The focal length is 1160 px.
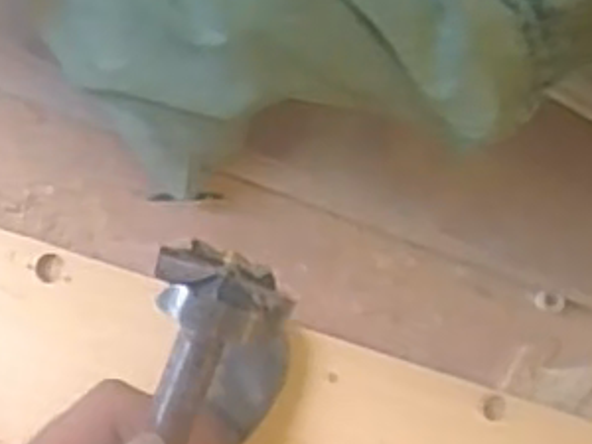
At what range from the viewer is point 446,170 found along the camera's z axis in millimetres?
1511

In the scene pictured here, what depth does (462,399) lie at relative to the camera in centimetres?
157.8

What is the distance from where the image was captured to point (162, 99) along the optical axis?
1252mm

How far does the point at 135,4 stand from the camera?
117.3 centimetres

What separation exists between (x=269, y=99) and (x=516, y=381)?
1.906ft

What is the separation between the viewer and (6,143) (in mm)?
1385

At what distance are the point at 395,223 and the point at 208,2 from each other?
494 millimetres

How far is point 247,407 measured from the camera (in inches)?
55.83

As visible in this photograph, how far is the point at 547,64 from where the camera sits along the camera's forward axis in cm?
120.0

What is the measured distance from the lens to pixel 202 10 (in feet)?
3.71

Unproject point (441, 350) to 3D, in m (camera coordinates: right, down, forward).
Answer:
(0.190, 0.172, 1.581)

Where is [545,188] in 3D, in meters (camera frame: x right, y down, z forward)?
(0.315, -0.042, 1.537)

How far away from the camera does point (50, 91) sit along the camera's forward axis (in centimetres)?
138.9

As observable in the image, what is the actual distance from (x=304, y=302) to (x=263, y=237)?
115 millimetres

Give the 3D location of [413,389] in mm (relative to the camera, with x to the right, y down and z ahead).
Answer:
(150, 220, 1543)

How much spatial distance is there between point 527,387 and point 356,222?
0.34m
